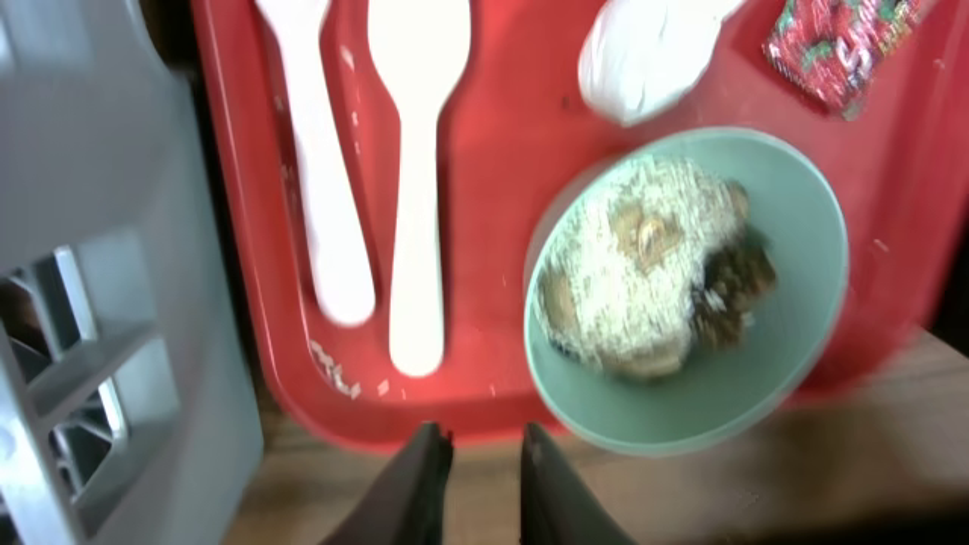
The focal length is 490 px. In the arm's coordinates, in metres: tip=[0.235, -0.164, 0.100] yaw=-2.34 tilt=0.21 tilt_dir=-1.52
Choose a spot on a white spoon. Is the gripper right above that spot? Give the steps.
White spoon: at (418, 31)
Going straight down, the gripper lands at: (444, 280)
Error right in the picture ≈ -0.007 m
Error up in the picture ≈ 0.089 m
Picture right, in the arm's axes = (cos(yaw), sin(yaw)) = (cos(-2.34), sin(-2.34)) = (-0.696, -0.718)
Picture up, in the arm's axes = (-sin(yaw), cos(yaw)) = (0.718, -0.696)
Move = error right · picture right + error up · picture up = -0.007 · (-0.696, -0.718) + 0.089 · (0.718, -0.696) = (0.069, -0.057) m
New position = tip + move = (0.235, -0.164) + (0.069, -0.057) = (0.304, -0.221) m
Length of the move = √(0.069² + (-0.057)²) = 0.089 m
Lined up (within 0.02 m)? 0.089 ≥ 0.02, so no
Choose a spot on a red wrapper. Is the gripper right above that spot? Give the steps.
Red wrapper: at (833, 38)
Going straight down, the gripper lands at: (444, 280)
Error right in the picture ≈ 0.153 m
Error up in the picture ≈ 0.092 m
Picture right, in the arm's axes = (cos(yaw), sin(yaw)) = (cos(-2.34), sin(-2.34)) = (-0.696, -0.718)
Picture up, in the arm's axes = (-sin(yaw), cos(yaw)) = (0.718, -0.696)
Move = error right · picture right + error up · picture up = 0.153 · (-0.696, -0.718) + 0.092 · (0.718, -0.696) = (-0.040, -0.174) m
New position = tip + move = (0.235, -0.164) + (-0.040, -0.174) = (0.195, -0.338) m
Length of the move = √((-0.040)² + (-0.174)²) = 0.179 m
Lined up (within 0.02 m)? 0.179 ≥ 0.02, so no
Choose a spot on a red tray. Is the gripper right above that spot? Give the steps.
Red tray: at (523, 135)
Going straight down, the gripper lands at: (444, 280)
Error right in the picture ≈ 0.031 m
Error up in the picture ≈ 0.055 m
Picture right, in the arm's axes = (cos(yaw), sin(yaw)) = (cos(-2.34), sin(-2.34)) = (-0.696, -0.718)
Picture up, in the arm's axes = (-sin(yaw), cos(yaw)) = (0.718, -0.696)
Move = error right · picture right + error up · picture up = 0.031 · (-0.696, -0.718) + 0.055 · (0.718, -0.696) = (0.018, -0.061) m
New position = tip + move = (0.235, -0.164) + (0.018, -0.061) = (0.253, -0.225) m
Length of the move = √(0.018² + (-0.061)²) = 0.064 m
Lined up (within 0.02 m)? 0.064 ≥ 0.02, so no
